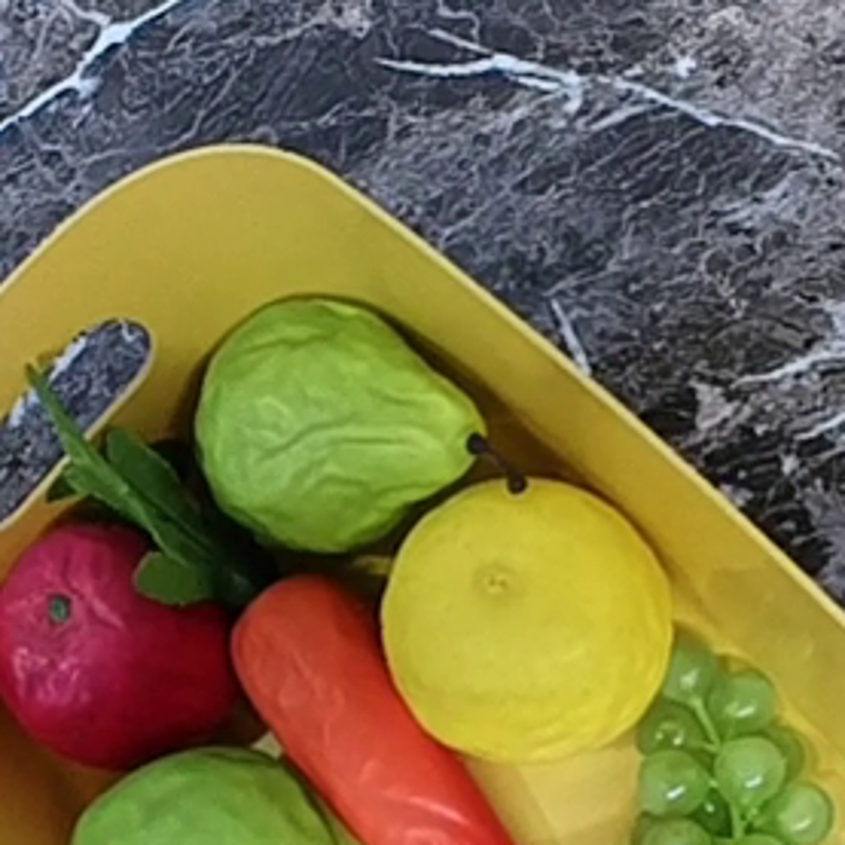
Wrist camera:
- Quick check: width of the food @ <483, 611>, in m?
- 0.073 meters.
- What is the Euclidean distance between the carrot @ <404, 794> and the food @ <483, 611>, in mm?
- 63 millimeters.
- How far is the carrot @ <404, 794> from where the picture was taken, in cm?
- 26.7 centimeters.
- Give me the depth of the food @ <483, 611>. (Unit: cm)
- 24.1 centimeters.
